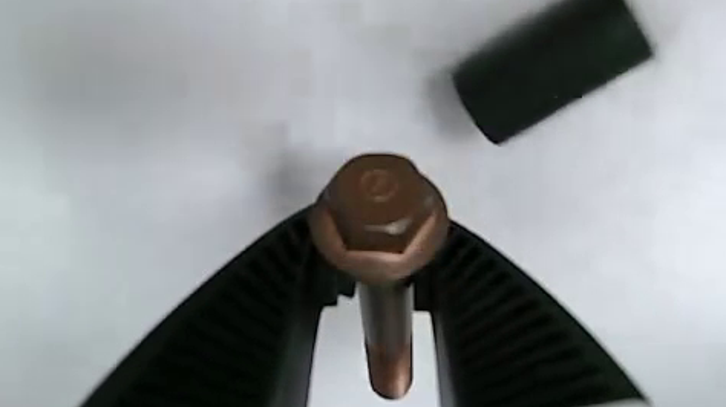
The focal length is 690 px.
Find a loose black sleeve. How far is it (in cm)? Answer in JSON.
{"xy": [552, 58], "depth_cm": 12.6}
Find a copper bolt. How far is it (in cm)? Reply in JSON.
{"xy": [382, 228], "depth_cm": 10.0}
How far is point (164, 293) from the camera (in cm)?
16.7
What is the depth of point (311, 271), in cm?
11.3
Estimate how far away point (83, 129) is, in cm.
13.8
